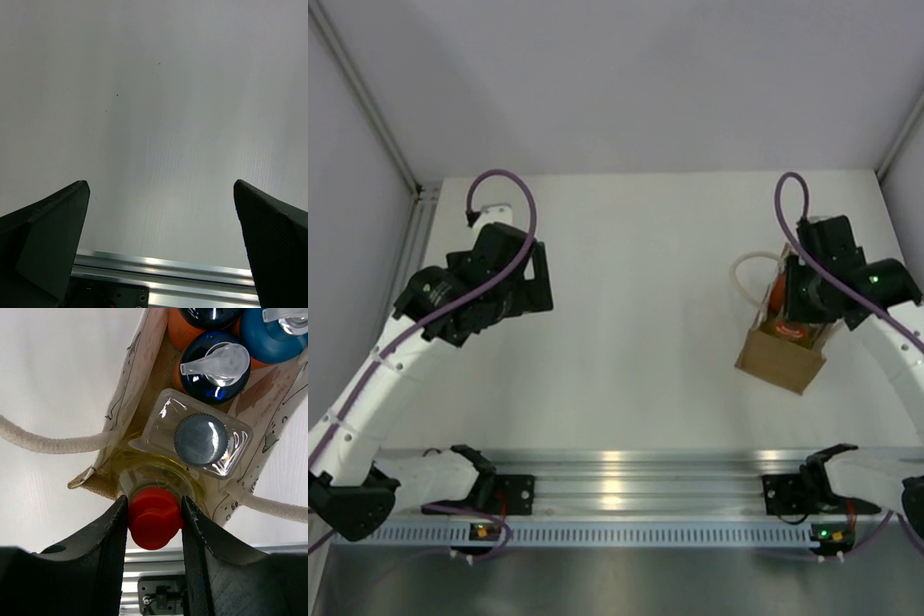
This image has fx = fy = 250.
Operator: Which is nearest the camera out of pixel (112, 333) and the whitish bottle @ (200, 439)?
Robot: whitish bottle @ (200, 439)
Operator: How far is the yellow-green bottle @ (148, 478) located from the whitish bottle @ (200, 439)? Report lengths in cm. Just the number.
Robot: 4
Operator: how far apart pixel (252, 528) and the orange bottles @ (212, 369)
Report lengths in cm. Just the number.
Robot: 30
